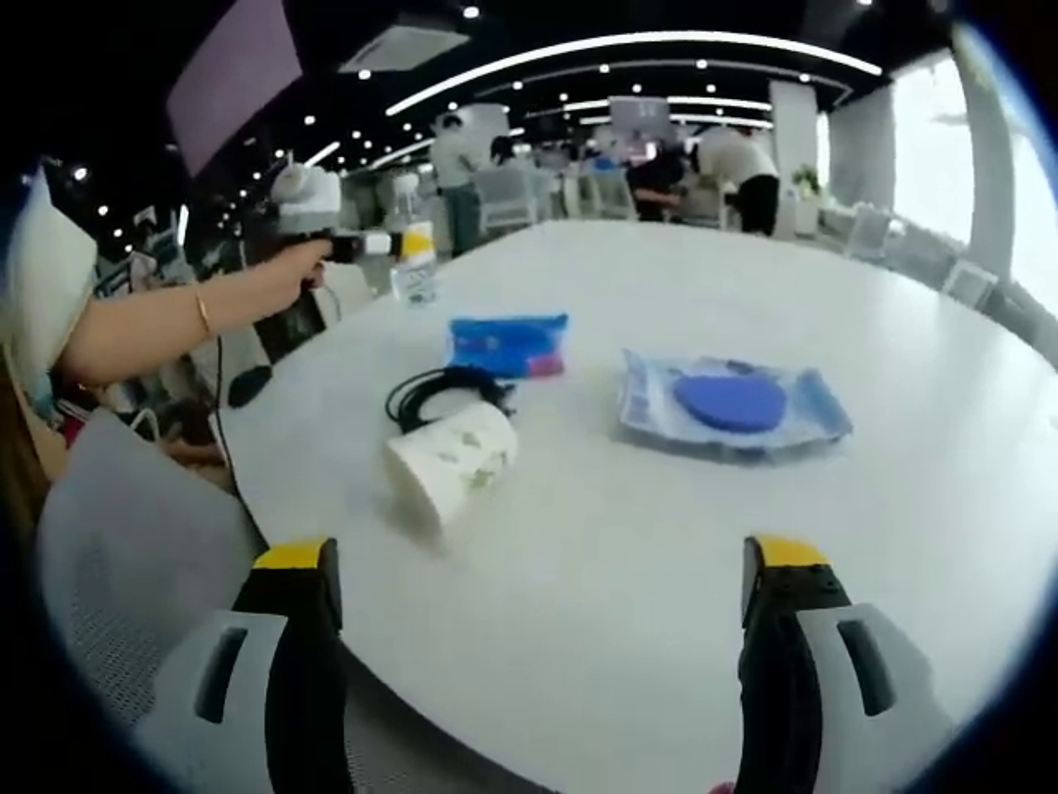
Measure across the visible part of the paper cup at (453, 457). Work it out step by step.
Actual span ≈ 5.4 cm
Endpoints: (438, 422), (471, 498)
Span in pixels = √((471 - 438)² + (498 - 422)²) = 83 px
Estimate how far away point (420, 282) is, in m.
0.378
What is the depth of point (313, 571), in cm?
7.5
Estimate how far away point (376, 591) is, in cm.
18.7
